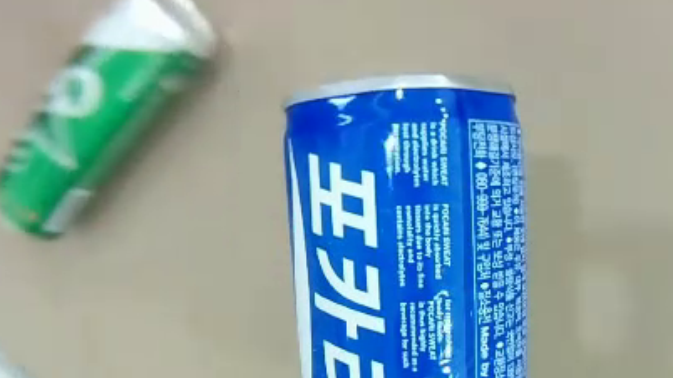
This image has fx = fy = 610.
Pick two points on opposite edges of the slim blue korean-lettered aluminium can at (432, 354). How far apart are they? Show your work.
Real size ≈ 4.2 cm
Edge pixels: (302, 360), (526, 350)
Size in pixels = √((526 - 302)² + (360 - 350)²) = 224 px
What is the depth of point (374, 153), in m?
0.097
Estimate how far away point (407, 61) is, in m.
0.251
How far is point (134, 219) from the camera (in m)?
0.293
